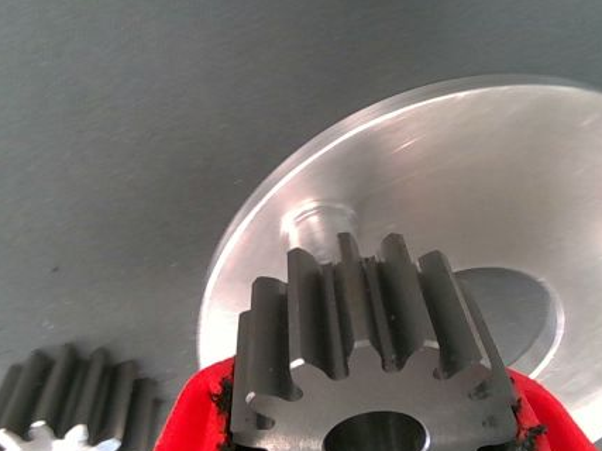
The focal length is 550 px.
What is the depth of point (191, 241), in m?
0.12
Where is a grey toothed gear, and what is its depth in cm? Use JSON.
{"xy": [372, 392], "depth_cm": 7.4}
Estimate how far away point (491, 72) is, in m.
0.11
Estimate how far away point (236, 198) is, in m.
0.12
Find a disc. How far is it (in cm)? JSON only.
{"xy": [535, 179], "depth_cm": 11.3}
